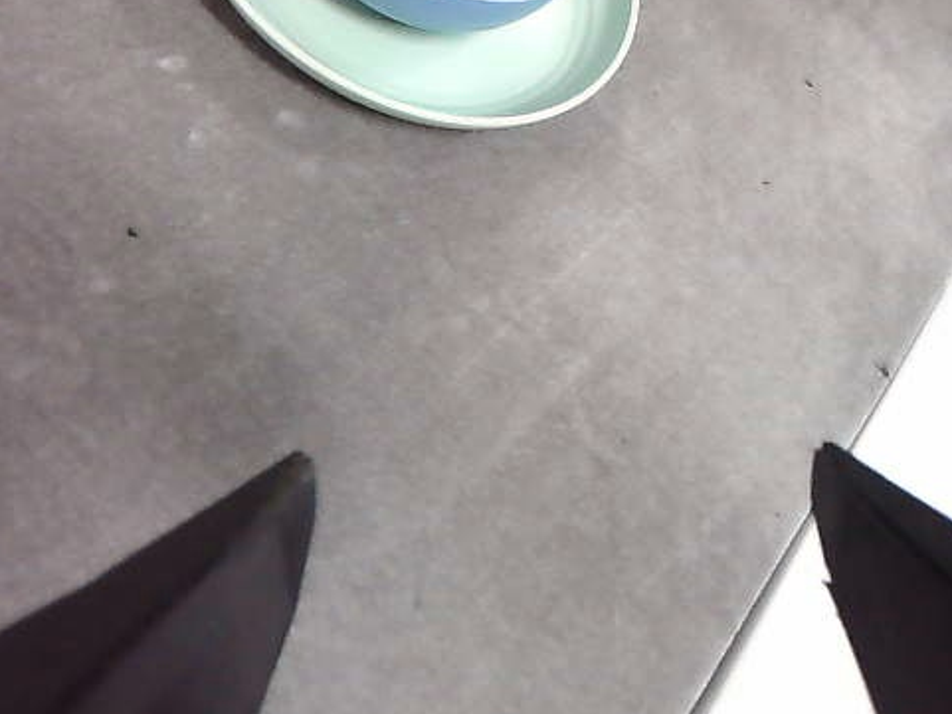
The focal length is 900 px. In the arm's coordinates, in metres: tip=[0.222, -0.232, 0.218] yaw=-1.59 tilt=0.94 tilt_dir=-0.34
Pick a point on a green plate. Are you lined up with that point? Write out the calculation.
Green plate: at (519, 74)
Where the gripper would land if lowered vertically: (325, 643)
Error right in the picture ~ 0.053 m
Error up in the picture ~ 0.234 m
Picture right, in the arm's axes = (cos(yaw), sin(yaw)) = (cos(-1.59), sin(-1.59)) = (-0.019, -1.000)
Picture up, in the arm's axes = (-sin(yaw), cos(yaw)) = (1.000, -0.019)
Move = error right * picture right + error up * picture up = 0.053 * (-0.019, -1.000) + 0.234 * (1.000, -0.019) = (0.233, -0.057) m
Target = tip + move = (0.222, -0.232) + (0.233, -0.057) = (0.455, -0.289) m
Distance to move = sqrt(0.233**2 + (-0.057)**2) = 0.240 m
Lined up (within 0.02 m)? 0.240 >= 0.02, so no
